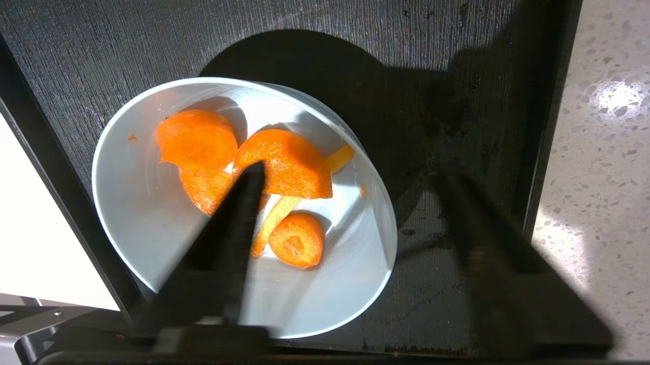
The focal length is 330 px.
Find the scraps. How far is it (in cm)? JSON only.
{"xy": [285, 168], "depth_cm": 14.1}
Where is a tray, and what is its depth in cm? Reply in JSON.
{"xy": [432, 60], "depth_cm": 13.2}
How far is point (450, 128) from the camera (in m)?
0.143
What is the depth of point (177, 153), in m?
0.138
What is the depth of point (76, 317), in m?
0.446
